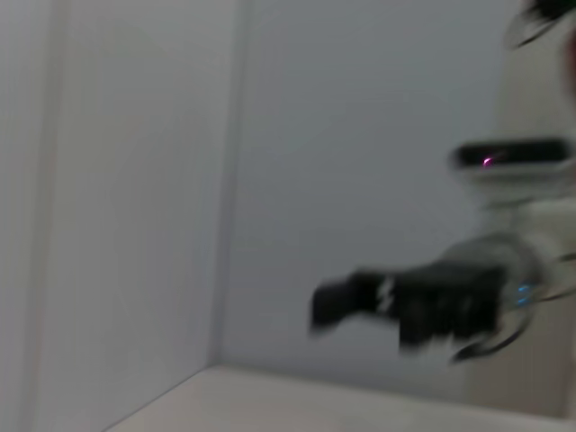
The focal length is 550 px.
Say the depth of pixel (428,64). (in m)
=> Approximately 0.783 metres.
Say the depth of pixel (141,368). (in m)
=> Approximately 0.672 metres.
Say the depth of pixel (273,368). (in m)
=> Approximately 0.839 metres.
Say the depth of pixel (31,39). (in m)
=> Approximately 0.464 metres.
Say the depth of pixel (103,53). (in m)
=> Approximately 0.554 metres.
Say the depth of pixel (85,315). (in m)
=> Approximately 0.565 metres.
